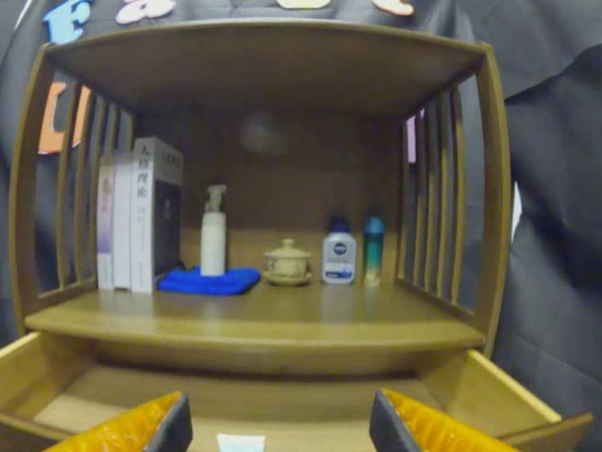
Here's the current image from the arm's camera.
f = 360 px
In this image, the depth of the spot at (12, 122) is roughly 34.4 inches.
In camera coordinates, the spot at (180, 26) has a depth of 12.5 inches.
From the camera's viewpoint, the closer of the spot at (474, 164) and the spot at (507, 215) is the spot at (507, 215).
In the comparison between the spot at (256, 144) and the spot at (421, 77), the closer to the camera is the spot at (421, 77).
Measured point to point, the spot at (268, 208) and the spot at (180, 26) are 16.8 inches apart.
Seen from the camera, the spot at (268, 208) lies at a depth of 26.8 inches.
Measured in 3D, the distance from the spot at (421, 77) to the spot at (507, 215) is 10.1 inches.
